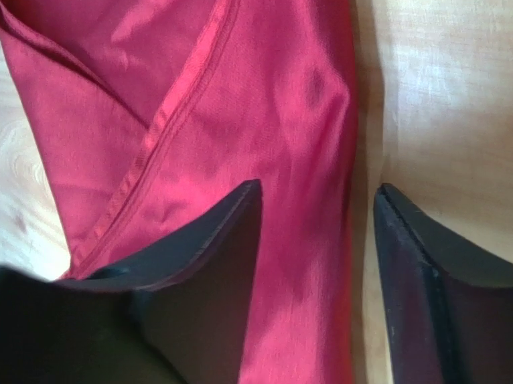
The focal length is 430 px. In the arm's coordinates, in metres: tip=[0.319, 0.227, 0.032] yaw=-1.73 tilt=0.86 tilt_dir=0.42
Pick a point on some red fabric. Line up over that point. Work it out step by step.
Red fabric: pixel (172, 10)
Going straight down, the gripper lands at: (328, 187)
Offset right in the picture ~ -0.083 m
Offset up in the picture ~ 0.068 m
Picture right, in the arm's axes = (cos(yaw), sin(yaw)) = (cos(-1.73), sin(-1.73)) = (-0.159, -0.987)
Picture up, in the arm's axes = (-sin(yaw), cos(yaw)) = (0.987, -0.159)
Move = offset right * picture right + offset up * picture up = -0.083 * (-0.159, -0.987) + 0.068 * (0.987, -0.159) = (0.080, 0.071) m
New position = tip + move = (0.319, 0.227) + (0.080, 0.071) = (0.399, 0.298) m
Distance to move = sqrt(0.080**2 + 0.071**2) = 0.107 m
Lined up before moving (within 0.02 m)? 0.107 >= 0.02, so no
